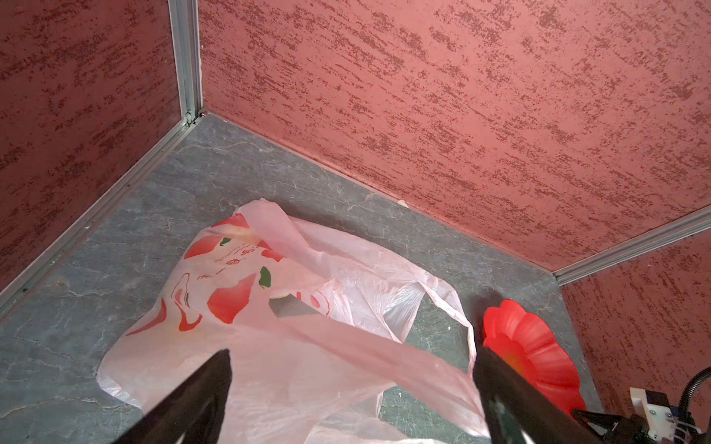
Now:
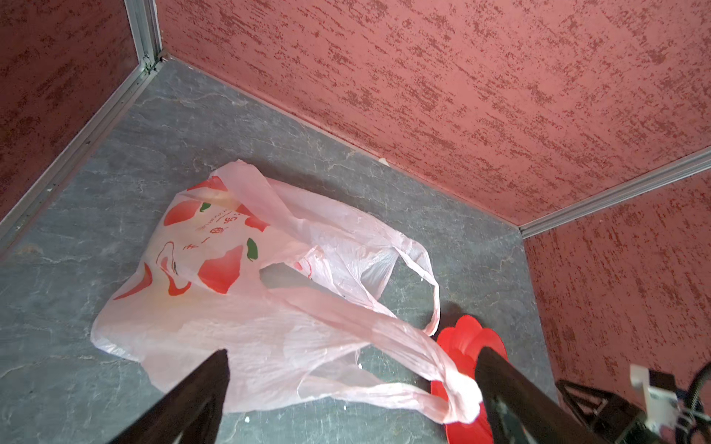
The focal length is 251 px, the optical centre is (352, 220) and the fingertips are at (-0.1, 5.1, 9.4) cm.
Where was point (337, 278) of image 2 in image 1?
[357, 316]
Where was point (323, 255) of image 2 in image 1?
[341, 289]
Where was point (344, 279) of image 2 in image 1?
[365, 318]
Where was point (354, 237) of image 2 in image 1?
[376, 272]
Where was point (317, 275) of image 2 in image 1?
[336, 313]
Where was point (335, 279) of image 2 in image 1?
[355, 318]
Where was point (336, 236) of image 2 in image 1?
[356, 269]
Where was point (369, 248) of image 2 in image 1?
[392, 283]
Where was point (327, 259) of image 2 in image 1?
[346, 295]
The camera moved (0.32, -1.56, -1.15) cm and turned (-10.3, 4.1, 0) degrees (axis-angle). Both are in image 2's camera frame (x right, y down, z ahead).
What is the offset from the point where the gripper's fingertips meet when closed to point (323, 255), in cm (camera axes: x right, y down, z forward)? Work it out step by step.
Match in image 1: (341, 289)
Lens distortion: small, but non-square pixels can throw off triangulation
Depth: about 32.3 cm
Right of the camera: about -3.8 cm
Down from the camera: about 4.2 cm
From the fingertips = (right, down, depth) - fingertips = (-3.8, 4.2, 32.3) - (-0.1, 5.1, 9.4) = (-3.7, -0.9, 22.9) cm
Would closing now pinch that exact spot? no
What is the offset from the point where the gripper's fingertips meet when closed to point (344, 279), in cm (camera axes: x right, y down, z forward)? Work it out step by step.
Match in image 1: (365, 318)
Lens distortion: small
With the camera's turn undone = (365, 318) rotated by (10.3, -4.1, 0) degrees = (347, 269)
Shift in y = 269 - 279 = -10 px
Pixels from centre = 269 - 220 = 49 px
Depth = (focal length * move down - pixels from centre * move ahead) / shift = (251 * (-1.56) - 49 * (-1.15)) / (-10) = (-391.56 - (-56.35)) / (-10) = -335.21 / (-10) = 33.5 cm
Right of the camera: about -1.1 cm
Down from the camera: about 7.4 cm
From the fingertips = (right, down, depth) - fingertips = (-1.1, 7.4, 33.5) - (-0.1, 5.1, 9.4) = (-1.0, 2.3, 24.1) cm
Would closing now pinch that exact spot? no
